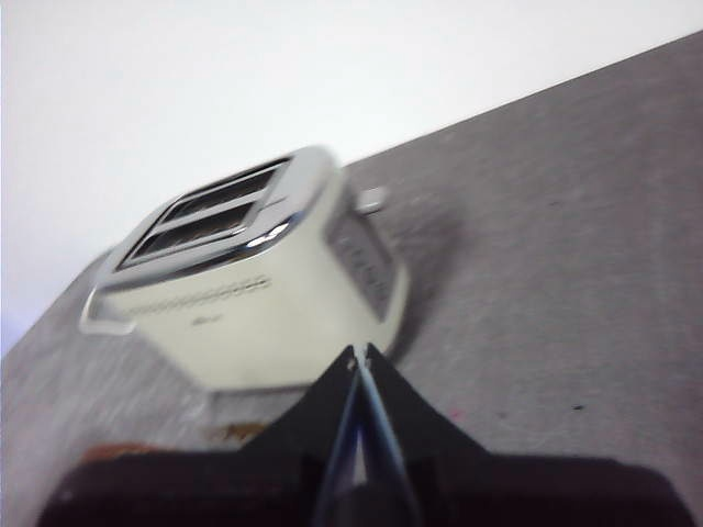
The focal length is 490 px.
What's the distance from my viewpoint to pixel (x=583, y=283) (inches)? About 16.6 inches
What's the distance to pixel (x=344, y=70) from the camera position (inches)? About 29.9 inches
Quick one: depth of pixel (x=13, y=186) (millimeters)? About 1043 millimeters
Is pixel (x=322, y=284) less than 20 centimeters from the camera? No
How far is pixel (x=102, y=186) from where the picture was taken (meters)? About 1.008 meters
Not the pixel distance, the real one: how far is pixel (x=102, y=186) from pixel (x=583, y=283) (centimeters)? About 93.8 centimeters
